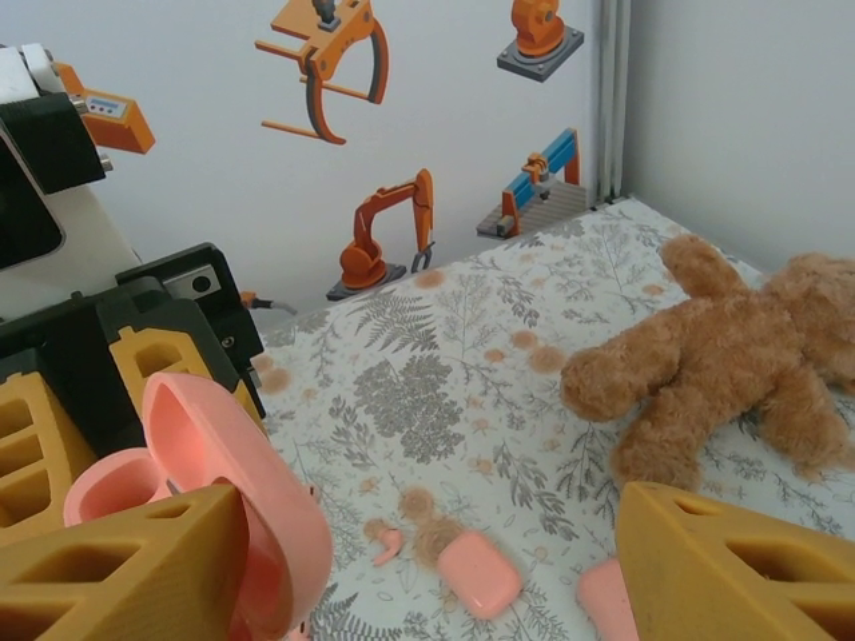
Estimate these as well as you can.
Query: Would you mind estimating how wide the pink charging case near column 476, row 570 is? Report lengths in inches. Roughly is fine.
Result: 2
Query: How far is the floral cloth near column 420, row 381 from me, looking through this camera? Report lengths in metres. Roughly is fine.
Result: 0.56
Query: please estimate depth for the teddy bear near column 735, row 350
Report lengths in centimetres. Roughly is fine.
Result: 42
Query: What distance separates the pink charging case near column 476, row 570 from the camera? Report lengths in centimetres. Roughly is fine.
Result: 37
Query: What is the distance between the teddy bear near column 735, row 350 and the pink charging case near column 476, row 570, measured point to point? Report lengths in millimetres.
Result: 266
